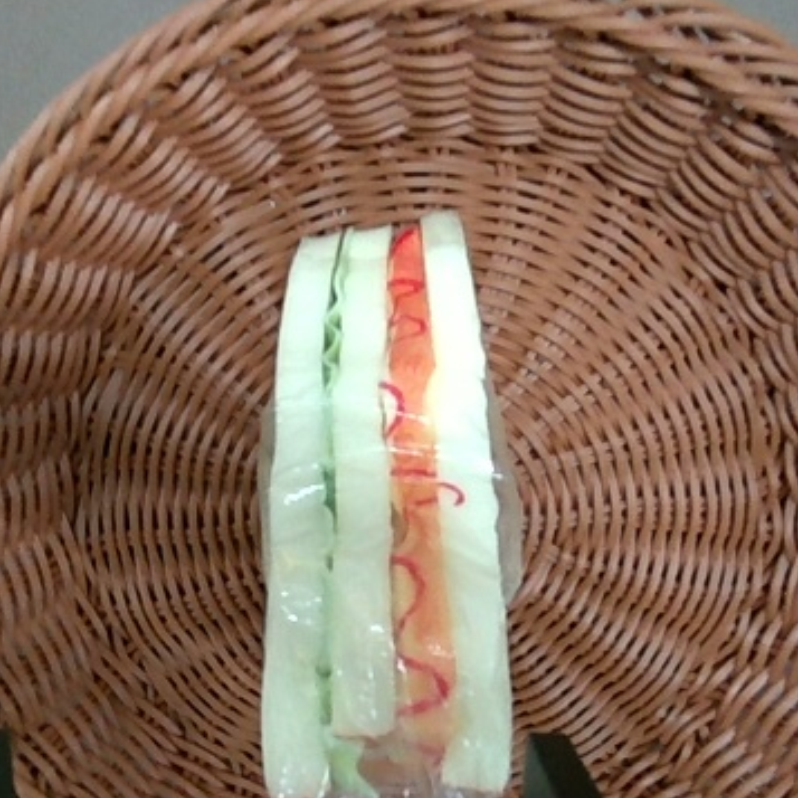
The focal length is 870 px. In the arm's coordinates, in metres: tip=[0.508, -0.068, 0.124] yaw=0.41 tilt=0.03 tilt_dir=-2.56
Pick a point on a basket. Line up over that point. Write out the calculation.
Basket: at (68, 369)
Where the gripper would land: (275, 747)
Gap right in the picture ≈ -0.072 m
Gap up in the picture ≈ 0.065 m
Picture right, in the arm's axes = (cos(yaw), sin(yaw)) = (cos(0.41), sin(0.41)) = (0.917, 0.399)
Picture up, in the arm's axes = (-sin(yaw), cos(yaw)) = (-0.399, 0.917)
Move = gap right * picture right + gap up * picture up = -0.072 * (0.917, 0.399) + 0.065 * (-0.399, 0.917) = (-0.092, 0.031) m
Goal = tip + move = (0.508, -0.068) + (-0.092, 0.031) = (0.416, -0.037) m
Length of the move = sqrt((-0.092)^2 + 0.031^2) = 0.097 m
Already lined up (within 0.02 m)? 0.097 >= 0.02, so no
